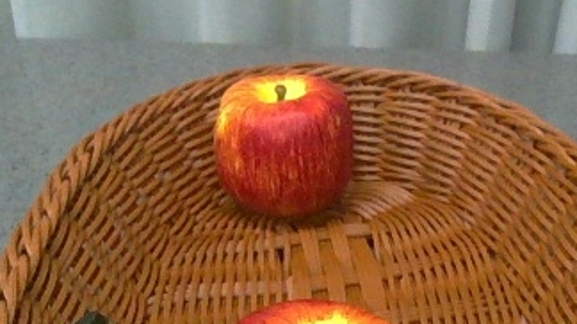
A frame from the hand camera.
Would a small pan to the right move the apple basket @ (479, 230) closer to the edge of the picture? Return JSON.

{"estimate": "no"}

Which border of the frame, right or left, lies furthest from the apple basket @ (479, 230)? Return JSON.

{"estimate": "left"}

